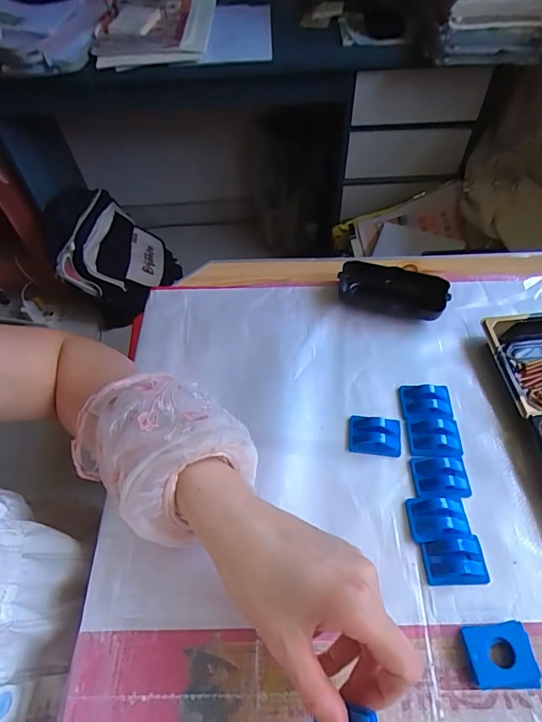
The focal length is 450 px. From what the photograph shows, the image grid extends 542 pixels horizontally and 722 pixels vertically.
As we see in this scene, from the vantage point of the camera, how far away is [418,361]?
1.439ft

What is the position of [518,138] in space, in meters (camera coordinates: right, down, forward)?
(0.579, -0.520, 1.053)

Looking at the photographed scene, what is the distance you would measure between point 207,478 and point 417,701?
0.196 meters

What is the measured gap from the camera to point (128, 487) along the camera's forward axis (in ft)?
0.921

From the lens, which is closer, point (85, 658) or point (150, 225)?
point (85, 658)

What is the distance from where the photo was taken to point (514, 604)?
320 mm

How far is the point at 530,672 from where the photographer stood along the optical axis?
0.288 meters

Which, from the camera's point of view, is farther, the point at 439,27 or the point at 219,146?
the point at 219,146

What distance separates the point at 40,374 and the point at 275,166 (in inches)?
47.50

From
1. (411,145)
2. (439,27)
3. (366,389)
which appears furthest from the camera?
(411,145)

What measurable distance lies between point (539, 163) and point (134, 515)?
3.964ft

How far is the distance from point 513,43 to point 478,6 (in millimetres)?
112

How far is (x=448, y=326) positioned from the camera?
46.2 cm

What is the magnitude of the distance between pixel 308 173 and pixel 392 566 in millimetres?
1256

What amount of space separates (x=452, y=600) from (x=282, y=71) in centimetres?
99.5

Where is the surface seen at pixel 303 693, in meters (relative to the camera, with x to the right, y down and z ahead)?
(0.017, 0.176, 0.238)

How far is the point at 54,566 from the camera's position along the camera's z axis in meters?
0.355

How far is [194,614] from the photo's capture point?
0.322m

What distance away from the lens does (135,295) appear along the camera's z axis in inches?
57.14

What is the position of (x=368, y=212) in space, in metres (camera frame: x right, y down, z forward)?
(0.274, -0.420, 1.273)

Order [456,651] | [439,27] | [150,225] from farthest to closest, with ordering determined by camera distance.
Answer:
[150,225]
[439,27]
[456,651]

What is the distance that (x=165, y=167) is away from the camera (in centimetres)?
146.8

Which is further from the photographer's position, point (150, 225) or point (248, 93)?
point (150, 225)
